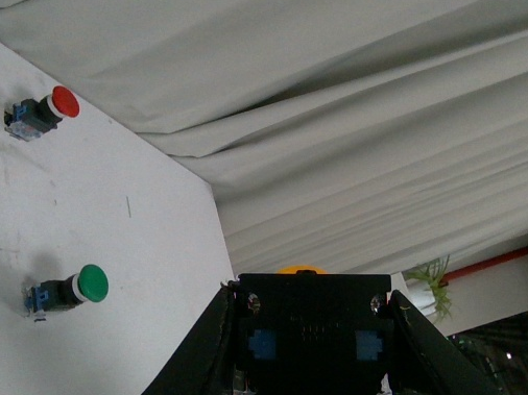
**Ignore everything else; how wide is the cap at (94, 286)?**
I'd estimate 3.0 centimeters.

